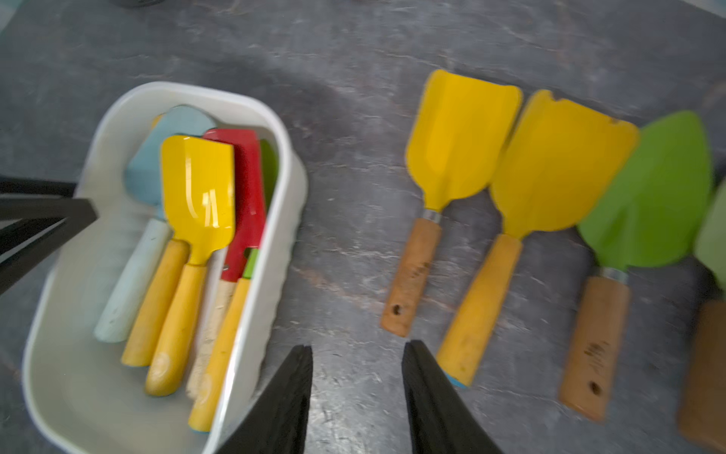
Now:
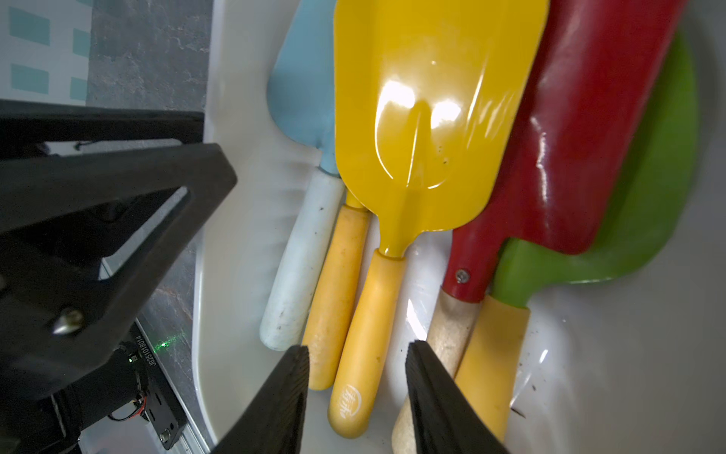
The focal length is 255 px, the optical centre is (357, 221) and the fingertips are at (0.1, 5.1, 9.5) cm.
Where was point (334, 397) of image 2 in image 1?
[151, 367]
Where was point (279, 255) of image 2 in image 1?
[118, 274]
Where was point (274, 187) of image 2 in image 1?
[122, 228]
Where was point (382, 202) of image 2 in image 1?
[192, 235]
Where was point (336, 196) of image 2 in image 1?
[165, 231]
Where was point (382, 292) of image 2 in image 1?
[189, 286]
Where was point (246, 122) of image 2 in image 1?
[105, 190]
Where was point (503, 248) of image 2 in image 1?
[248, 253]
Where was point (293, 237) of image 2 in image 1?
[131, 259]
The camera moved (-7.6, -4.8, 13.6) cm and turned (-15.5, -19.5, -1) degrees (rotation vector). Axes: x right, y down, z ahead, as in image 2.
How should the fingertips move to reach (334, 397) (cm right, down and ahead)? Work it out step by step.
Match in image 1: (151, 367)
Lens distortion: small
Corrected for the turn = (151, 367) rotated by (15.5, 19.5, 1) degrees = (277, 268)
Shift in y = 268 − 397 = -129 px
Pixels from centre = 268 − 221 = 47 px
Depth = (focal length × move down − pixels from centre × move ahead) ÷ shift = (255 × (-4.8) − 47 × 13.6) ÷ (-129) = (-1224 − 639.2) ÷ (-129) = -1863.2 ÷ (-129) = 14.4 cm
Right of the camera ≈ -1.3 cm
Down from the camera ≈ 9.3 cm
From the fingertips = (right, down, depth) − fingertips = (-1.3, 9.3, 14.4) − (0.1, 5.1, 9.5) = (-1.4, 4.2, 4.9) cm
Between the fingers? no
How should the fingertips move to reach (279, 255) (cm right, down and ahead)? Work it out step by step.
Match in image 1: (118, 274)
Lens distortion: small
Corrected for the turn = (118, 274) rotated by (15.5, 19.5, 1) degrees = (247, 197)
Shift in y = 197 − 255 = -58 px
Pixels from centre = 197 − 221 = -24 px
Depth = (focal length × move down − pixels from centre × move ahead) ÷ shift = (255 × (-4.8) − (-24) × 13.6) ÷ (-58) = (-1224 − (-326.4)) ÷ (-58) = -897.6 ÷ (-58) = 15.5 cm
Right of the camera ≈ -4.8 cm
Down from the camera ≈ 1.9 cm
From the fingertips = (right, down, depth) − fingertips = (-4.8, 1.9, 15.5) − (0.1, 5.1, 9.5) = (-4.9, -3.2, 6.0) cm
Between the fingers? no
